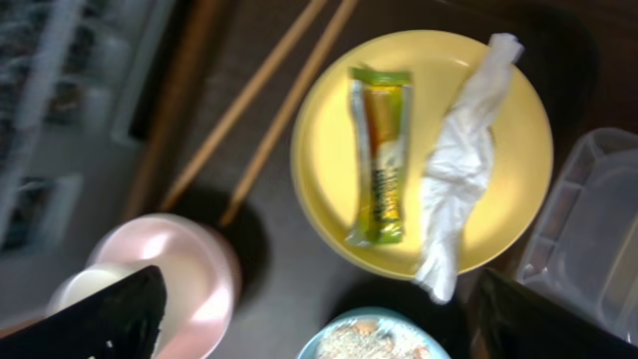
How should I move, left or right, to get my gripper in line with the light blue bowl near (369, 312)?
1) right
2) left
1
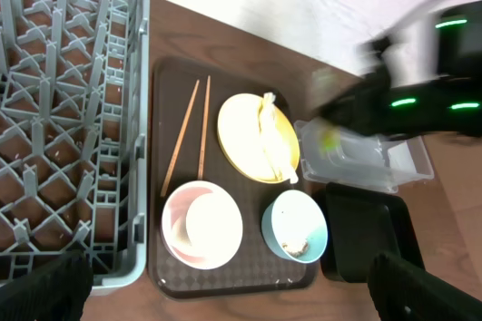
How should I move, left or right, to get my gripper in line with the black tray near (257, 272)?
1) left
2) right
2
